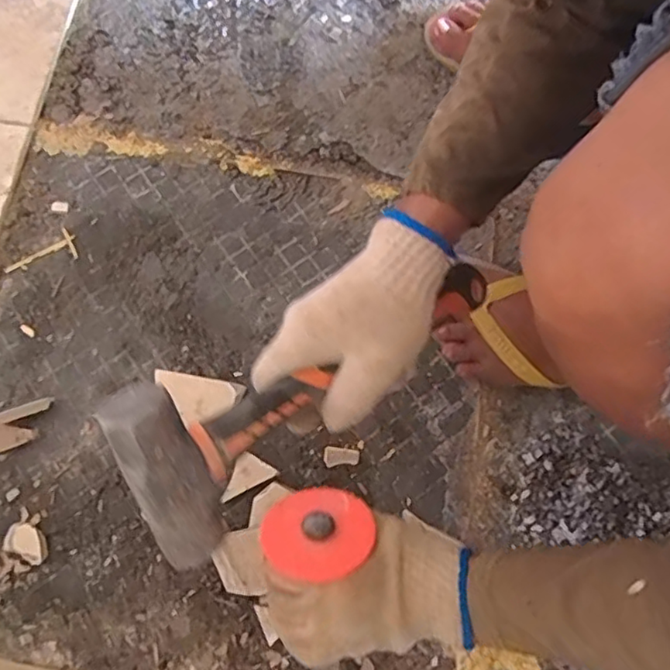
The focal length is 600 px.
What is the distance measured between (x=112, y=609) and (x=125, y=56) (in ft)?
1.897

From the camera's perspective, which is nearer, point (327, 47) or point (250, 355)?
point (250, 355)

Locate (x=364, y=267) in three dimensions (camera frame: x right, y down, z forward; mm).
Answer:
(18, -42, 370)

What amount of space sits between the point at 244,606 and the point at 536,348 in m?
0.353

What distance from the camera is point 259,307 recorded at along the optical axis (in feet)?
1.953

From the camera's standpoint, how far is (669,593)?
336 millimetres

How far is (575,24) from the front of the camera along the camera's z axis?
1.134ft

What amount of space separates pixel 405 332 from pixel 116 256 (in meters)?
0.370

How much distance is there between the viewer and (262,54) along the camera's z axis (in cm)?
66.9

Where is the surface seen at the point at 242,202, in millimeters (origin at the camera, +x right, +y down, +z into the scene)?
(-99, -141, 623)

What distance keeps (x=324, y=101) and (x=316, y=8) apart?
0.415 feet

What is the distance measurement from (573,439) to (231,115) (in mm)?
489

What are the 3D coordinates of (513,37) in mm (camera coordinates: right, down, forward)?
(108, -181, 357)

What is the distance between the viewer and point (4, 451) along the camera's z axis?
0.551 metres

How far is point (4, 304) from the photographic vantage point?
58.8 centimetres

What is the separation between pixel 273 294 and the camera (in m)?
0.600

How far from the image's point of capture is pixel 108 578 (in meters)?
0.538

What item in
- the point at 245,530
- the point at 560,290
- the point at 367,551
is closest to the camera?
the point at 560,290

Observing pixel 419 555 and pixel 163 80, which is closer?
pixel 419 555

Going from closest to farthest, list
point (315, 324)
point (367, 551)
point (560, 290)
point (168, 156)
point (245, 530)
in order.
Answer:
point (560, 290) → point (315, 324) → point (367, 551) → point (245, 530) → point (168, 156)

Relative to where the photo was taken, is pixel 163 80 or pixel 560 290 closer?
pixel 560 290

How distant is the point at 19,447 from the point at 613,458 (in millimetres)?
557

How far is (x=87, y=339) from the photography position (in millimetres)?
583
